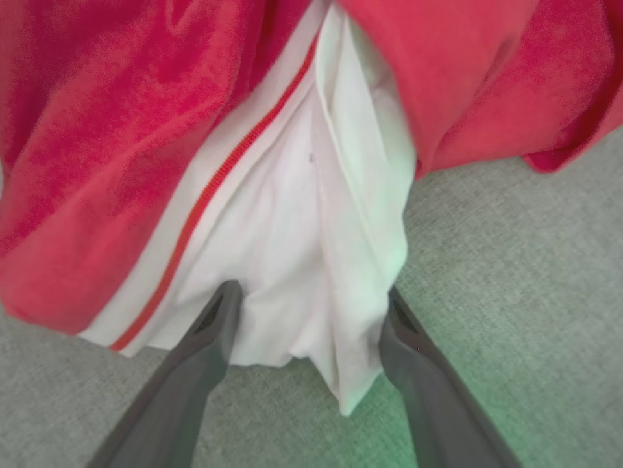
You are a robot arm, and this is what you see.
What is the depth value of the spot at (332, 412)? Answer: 10.5 cm
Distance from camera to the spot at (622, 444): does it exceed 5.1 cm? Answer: Yes
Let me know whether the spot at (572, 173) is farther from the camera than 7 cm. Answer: Yes
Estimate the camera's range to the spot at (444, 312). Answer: 11.9 cm
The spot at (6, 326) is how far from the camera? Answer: 10.5 cm
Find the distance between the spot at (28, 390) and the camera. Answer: 10.1 cm
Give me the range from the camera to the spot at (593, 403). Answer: 11.6 cm
